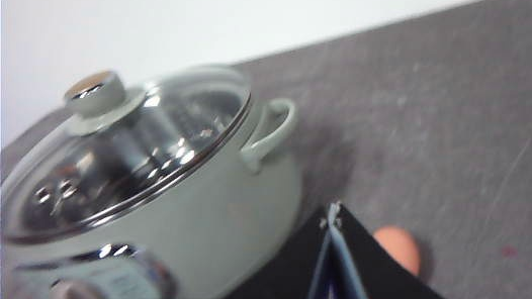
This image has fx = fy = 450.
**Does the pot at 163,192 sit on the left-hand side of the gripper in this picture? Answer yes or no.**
yes

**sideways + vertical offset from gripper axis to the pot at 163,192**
11.4 cm left, then 8.0 cm down

